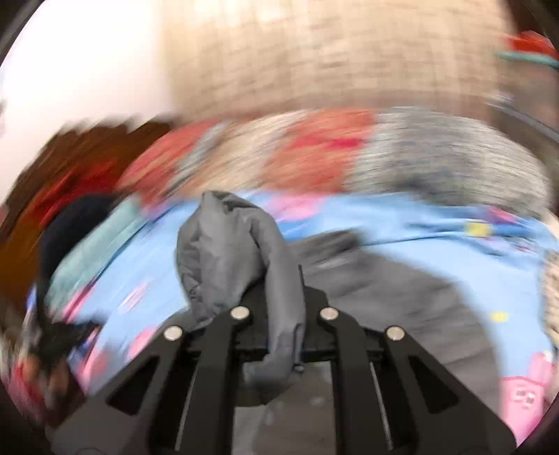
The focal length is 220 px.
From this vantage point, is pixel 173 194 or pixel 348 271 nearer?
pixel 348 271

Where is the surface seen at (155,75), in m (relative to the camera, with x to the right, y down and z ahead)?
(-0.890, -1.028, 1.042)

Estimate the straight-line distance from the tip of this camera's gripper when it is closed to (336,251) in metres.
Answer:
0.246

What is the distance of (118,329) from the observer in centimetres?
34.4

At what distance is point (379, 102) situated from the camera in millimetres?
914

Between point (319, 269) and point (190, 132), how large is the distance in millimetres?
921

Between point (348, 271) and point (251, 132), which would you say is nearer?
point (348, 271)

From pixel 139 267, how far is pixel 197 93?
1.193 meters

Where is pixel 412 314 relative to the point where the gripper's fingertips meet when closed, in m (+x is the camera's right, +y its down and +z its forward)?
(0.170, 0.084, 0.098)

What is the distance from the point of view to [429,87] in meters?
0.741

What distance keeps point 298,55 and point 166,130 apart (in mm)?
1005

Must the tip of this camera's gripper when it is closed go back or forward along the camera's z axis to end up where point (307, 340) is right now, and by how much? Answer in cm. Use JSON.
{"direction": "back", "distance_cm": 5.8}

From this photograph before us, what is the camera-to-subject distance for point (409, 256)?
0.369 meters

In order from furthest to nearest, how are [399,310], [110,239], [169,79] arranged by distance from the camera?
[169,79], [110,239], [399,310]

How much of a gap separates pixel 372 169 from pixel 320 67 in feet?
2.647

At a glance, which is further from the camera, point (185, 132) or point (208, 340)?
point (185, 132)

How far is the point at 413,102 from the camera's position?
0.837m

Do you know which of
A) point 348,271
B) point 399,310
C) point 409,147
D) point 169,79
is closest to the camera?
point 399,310

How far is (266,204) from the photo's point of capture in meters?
0.565

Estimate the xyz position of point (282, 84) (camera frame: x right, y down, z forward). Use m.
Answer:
(0.000, -0.755, 1.012)

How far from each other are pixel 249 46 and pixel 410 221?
46.41 inches

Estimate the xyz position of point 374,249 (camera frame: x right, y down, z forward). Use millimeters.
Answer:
(190, 57, 414)

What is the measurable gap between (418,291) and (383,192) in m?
0.250

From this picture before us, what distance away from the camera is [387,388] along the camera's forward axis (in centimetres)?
5.0

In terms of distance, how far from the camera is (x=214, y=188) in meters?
0.670

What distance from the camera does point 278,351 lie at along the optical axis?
0.227 ft

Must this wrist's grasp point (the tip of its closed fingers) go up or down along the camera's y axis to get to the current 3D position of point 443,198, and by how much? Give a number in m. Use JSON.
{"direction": "up", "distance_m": 0.088}
